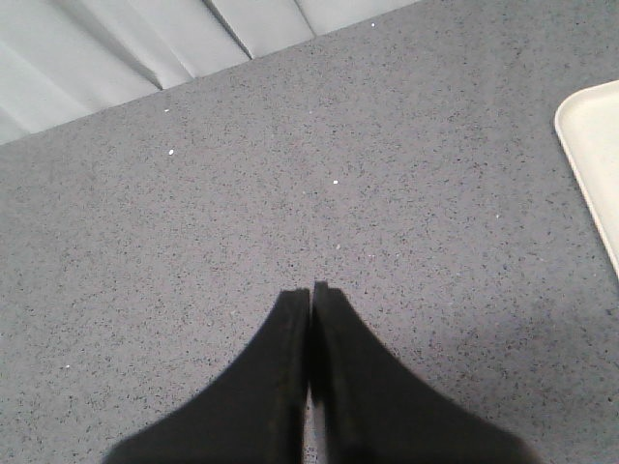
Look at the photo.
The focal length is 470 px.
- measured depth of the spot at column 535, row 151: 427 millimeters
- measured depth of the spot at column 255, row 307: 453 millimeters
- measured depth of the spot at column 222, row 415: 63 millimeters
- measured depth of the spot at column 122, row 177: 613 millimeters
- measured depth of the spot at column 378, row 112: 514 millimeters
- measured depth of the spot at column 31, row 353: 526 millimeters
